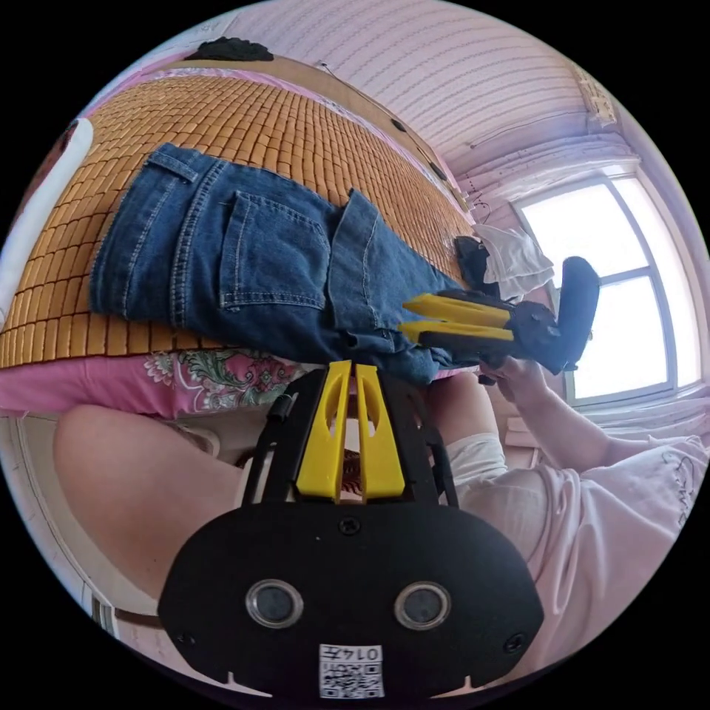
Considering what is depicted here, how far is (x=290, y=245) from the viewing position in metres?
0.215

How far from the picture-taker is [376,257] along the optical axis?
1.044 ft

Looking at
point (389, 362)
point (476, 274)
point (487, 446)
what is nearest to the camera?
point (389, 362)

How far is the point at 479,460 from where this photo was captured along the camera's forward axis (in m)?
0.333

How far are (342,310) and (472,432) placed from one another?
1.228ft

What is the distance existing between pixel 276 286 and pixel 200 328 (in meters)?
0.082

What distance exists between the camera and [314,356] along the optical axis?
217 millimetres

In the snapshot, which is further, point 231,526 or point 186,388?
point 186,388

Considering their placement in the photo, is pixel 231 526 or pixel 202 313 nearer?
pixel 231 526

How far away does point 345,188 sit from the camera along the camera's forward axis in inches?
13.77

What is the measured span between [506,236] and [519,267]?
13.4cm

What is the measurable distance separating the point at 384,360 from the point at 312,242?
0.177 metres

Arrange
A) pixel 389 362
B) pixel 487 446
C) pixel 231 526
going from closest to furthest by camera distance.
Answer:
pixel 231 526 → pixel 389 362 → pixel 487 446

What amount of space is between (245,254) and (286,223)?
79mm

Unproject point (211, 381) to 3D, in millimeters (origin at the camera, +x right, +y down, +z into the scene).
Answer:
(-153, 20, 185)

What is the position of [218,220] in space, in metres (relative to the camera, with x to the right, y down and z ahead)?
(-0.139, -0.141, 0.149)

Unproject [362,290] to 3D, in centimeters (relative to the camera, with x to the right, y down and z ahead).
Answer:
(0.5, -10.3, 28.6)

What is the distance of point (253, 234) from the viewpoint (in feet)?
0.584

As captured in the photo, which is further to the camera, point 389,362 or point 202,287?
point 389,362

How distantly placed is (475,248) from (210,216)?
88.5cm

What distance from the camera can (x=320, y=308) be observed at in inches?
8.81

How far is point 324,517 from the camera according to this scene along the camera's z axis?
47 mm

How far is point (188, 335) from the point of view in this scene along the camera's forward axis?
15.7 cm
